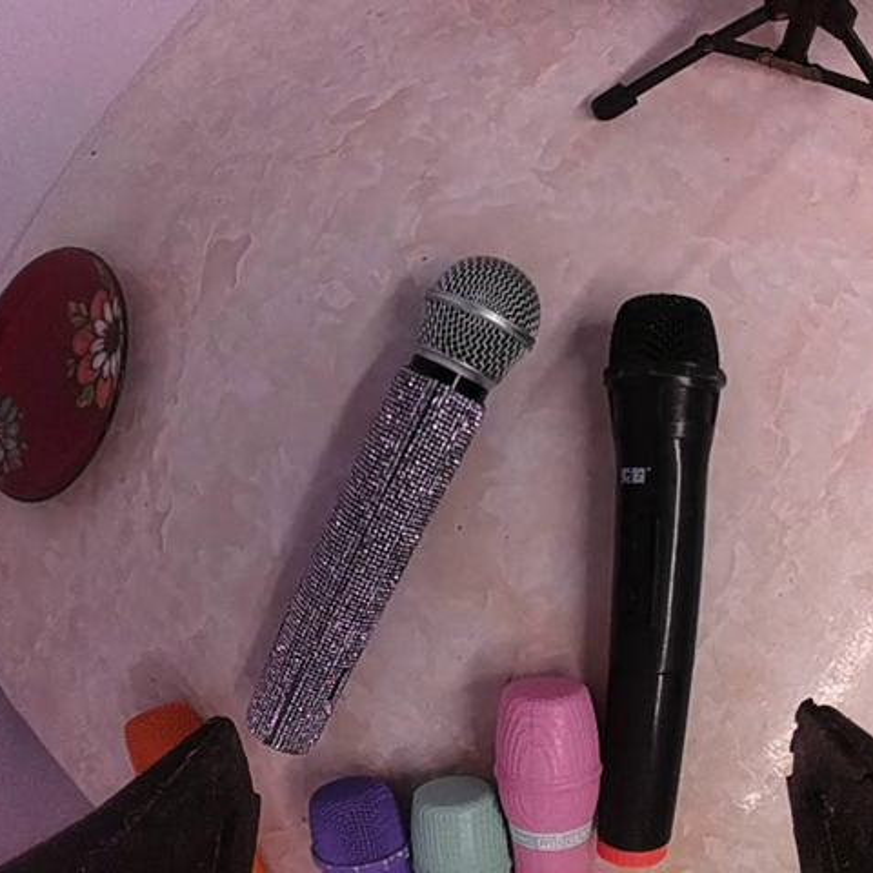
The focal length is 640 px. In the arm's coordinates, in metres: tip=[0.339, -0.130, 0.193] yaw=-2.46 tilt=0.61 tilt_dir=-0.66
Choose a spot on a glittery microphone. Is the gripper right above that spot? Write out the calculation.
Glittery microphone: at (384, 537)
Where the gripper would land: (586, 609)
Error right in the picture ≈ -0.078 m
Error up in the picture ≈ 0.034 m
Picture right, in the arm's axes = (cos(yaw), sin(yaw)) = (cos(-2.46), sin(-2.46)) = (-0.777, -0.630)
Picture up, in the arm's axes = (-sin(yaw), cos(yaw)) = (0.630, -0.777)
Move = error right * picture right + error up * picture up = -0.078 * (-0.777, -0.630) + 0.034 * (0.630, -0.777) = (0.082, 0.023) m
Goal = tip + move = (0.339, -0.130) + (0.082, 0.023) = (0.421, -0.107) m
Distance to move = sqrt(0.082^2 + 0.023^2) = 0.085 m
Lined up (within 0.02 m)? 0.085 >= 0.02, so no
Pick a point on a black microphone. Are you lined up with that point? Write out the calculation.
Black microphone: at (657, 564)
Where the gripper would land: (586, 609)
Error right in the picture ≈ 0.029 m
Error up in the picture ≈ 0.022 m
Picture right, in the arm's axes = (cos(yaw), sin(yaw)) = (cos(-2.46), sin(-2.46)) = (-0.777, -0.630)
Picture up, in the arm's axes = (-sin(yaw), cos(yaw)) = (0.630, -0.777)
Move = error right * picture right + error up * picture up = 0.029 * (-0.777, -0.630) + 0.022 * (0.630, -0.777) = (-0.009, -0.035) m
Goal = tip + move = (0.339, -0.130) + (-0.009, -0.035) = (0.330, -0.165) m
Distance to move = sqrt((-0.009)^2 + (-0.035)^2) = 0.036 m
Lined up (within 0.02 m)? 0.036 >= 0.02, so no
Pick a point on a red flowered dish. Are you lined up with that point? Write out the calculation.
Red flowered dish: at (48, 373)
Where the gripper would land: (586, 609)
Error right in the picture ≈ -0.323 m
Error up in the picture ≈ 0.131 m
Picture right, in the arm's axes = (cos(yaw), sin(yaw)) = (cos(-2.46), sin(-2.46)) = (-0.777, -0.630)
Picture up, in the arm's axes = (-sin(yaw), cos(yaw)) = (0.630, -0.777)
Move = error right * picture right + error up * picture up = -0.323 * (-0.777, -0.630) + 0.131 * (0.630, -0.777) = (0.334, 0.102) m
Goal = tip + move = (0.339, -0.130) + (0.334, 0.102) = (0.673, -0.028) m
Distance to move = sqrt(0.334^2 + 0.102^2) = 0.349 m
Lined up (within 0.02 m)? 0.349 >= 0.02, so no
